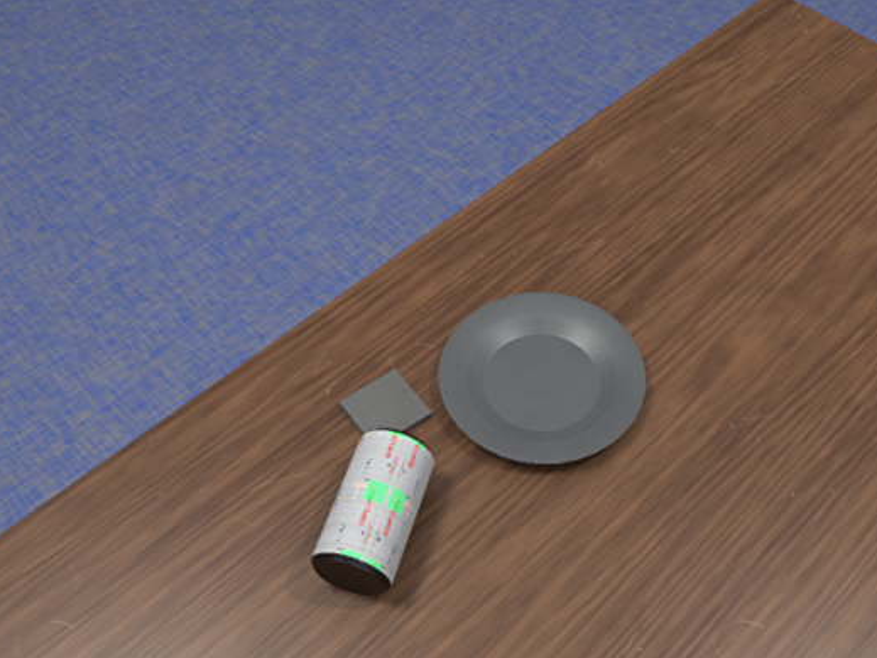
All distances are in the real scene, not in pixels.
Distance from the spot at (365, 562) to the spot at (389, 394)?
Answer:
About 19.6 centimetres
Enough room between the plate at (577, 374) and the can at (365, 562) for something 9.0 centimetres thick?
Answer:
Nope
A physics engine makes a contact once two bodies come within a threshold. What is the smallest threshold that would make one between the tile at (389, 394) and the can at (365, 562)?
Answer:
About 1.2 centimetres
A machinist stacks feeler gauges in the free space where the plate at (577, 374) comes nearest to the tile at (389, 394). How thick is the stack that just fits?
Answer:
About 1.6 centimetres
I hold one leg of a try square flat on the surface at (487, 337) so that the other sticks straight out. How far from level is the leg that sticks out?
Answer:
About 70 deg
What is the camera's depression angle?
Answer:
About 53 deg
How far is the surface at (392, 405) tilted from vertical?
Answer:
About 90 deg
